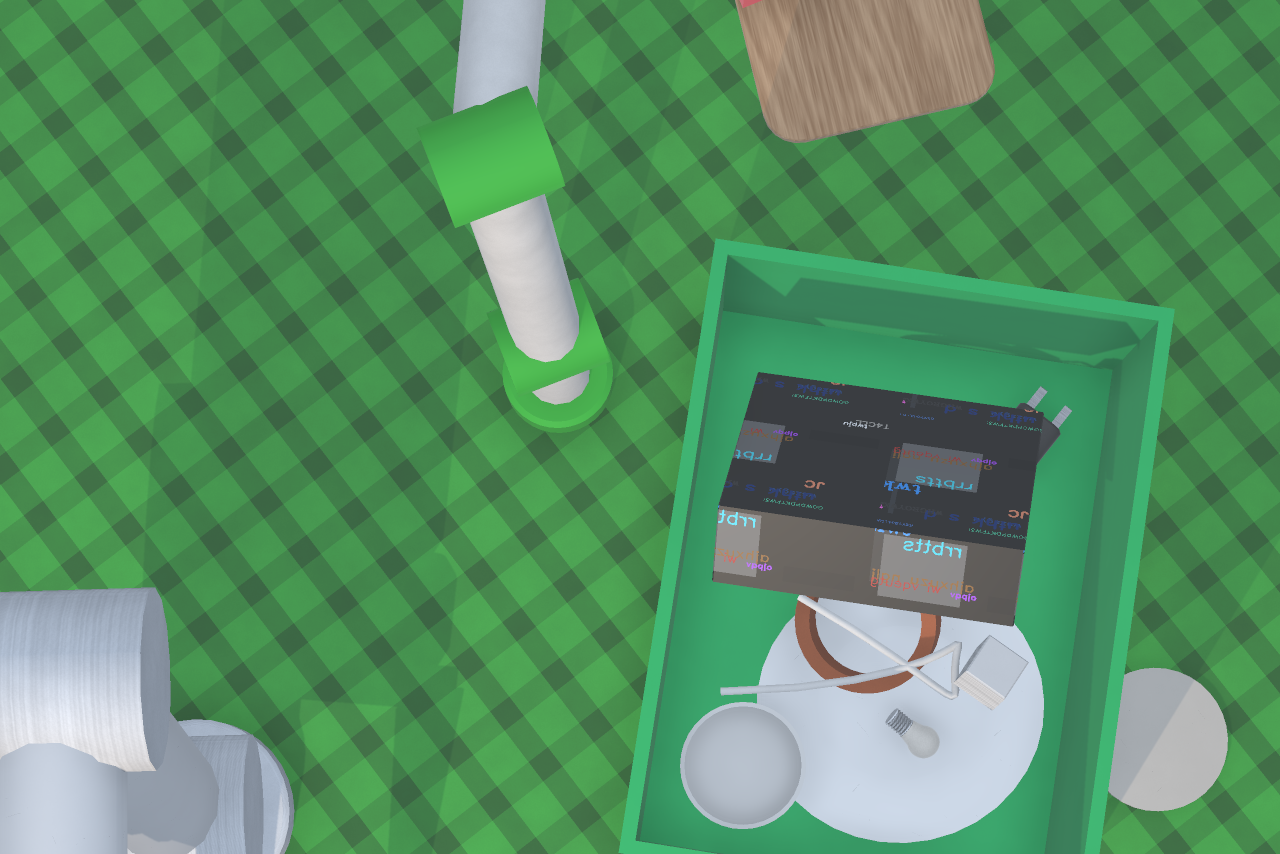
[request] Is the coaster at pixel <1166, 741> less than 3 ft from the camera?
[reply] No
[request] If you measured straight from the coaster at pixel <1166, 741> to the block at pixel <991, 672> with a ruler, what would you get in feet? Use a full sentence.
[reply] The distance from the coaster at pixel <1166, 741> to the block at pixel <991, 672> is 0.7 ft.
[request] I'd like the distance from the camera to the spot at pixel <588, 289>. Answer in feet. Use a full sentence.
[reply] The depth at the spot at pixel <588, 289> is 7.3 ft.
[request] Depth reading at the block at pixel <991, 672> in feet? Use a full sentence.
[reply] In camera coordinates, the block at pixel <991, 672> has a depth of 6.6 ft.
